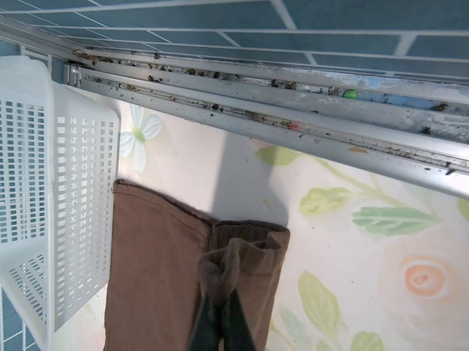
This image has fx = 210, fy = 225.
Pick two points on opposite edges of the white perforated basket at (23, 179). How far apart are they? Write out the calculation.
Actual span ≈ 30.4 cm
Edge pixels: (46, 67), (63, 324)
Apparent span = √((63 - 46)² + (324 - 67)²) = 258 px
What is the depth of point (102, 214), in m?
0.319
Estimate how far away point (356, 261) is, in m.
0.172
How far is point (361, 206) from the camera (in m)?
0.166
